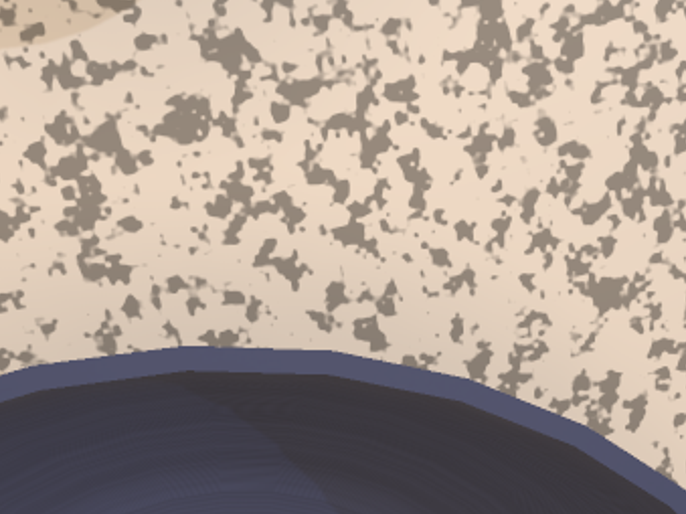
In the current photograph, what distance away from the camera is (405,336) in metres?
0.167

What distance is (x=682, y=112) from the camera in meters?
0.164

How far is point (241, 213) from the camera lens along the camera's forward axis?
159mm

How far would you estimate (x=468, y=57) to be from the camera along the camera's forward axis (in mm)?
158

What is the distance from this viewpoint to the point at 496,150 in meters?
0.162

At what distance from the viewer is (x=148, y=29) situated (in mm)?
152

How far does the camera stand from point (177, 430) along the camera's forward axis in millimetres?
143
